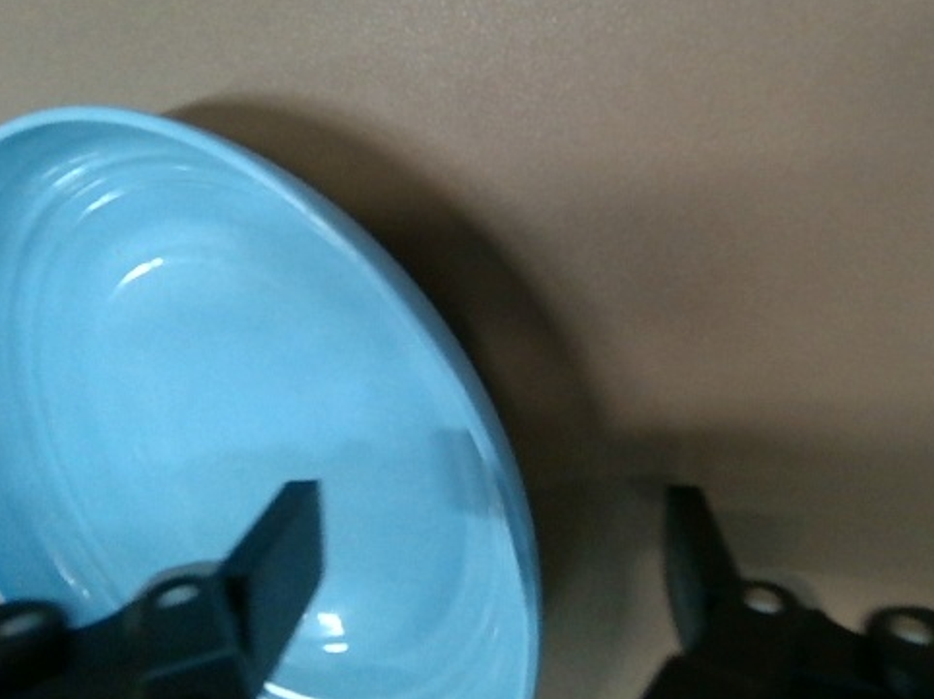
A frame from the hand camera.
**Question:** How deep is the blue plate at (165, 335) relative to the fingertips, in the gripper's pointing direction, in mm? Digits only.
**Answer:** 36

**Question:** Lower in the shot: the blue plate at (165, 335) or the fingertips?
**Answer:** The fingertips

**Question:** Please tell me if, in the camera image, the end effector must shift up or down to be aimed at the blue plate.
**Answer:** up

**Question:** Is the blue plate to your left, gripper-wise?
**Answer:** Yes

